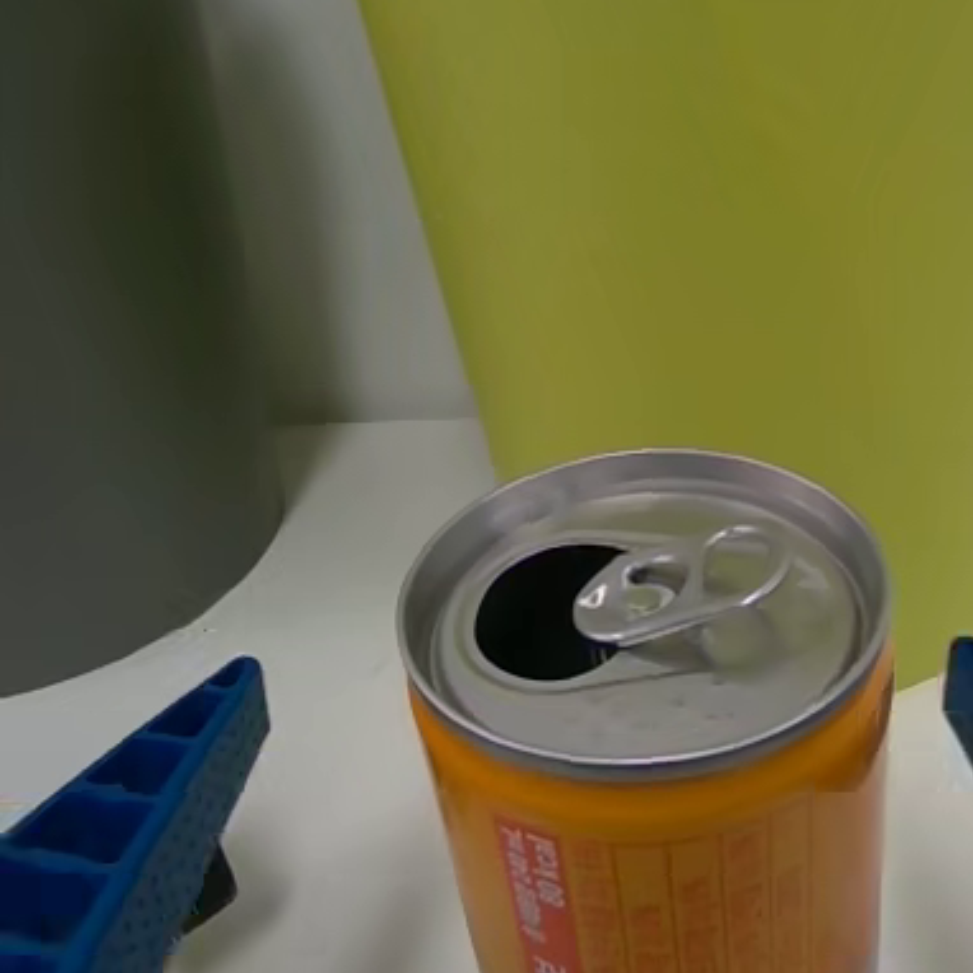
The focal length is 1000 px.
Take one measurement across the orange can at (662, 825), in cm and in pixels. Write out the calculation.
Real span ≈ 4.6 cm
Endpoints: (444, 825), (882, 825)
Apparent span = 882 - 444 = 438 px
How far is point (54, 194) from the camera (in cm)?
26.2
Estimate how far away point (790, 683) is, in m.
0.091
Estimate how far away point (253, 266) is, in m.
0.418
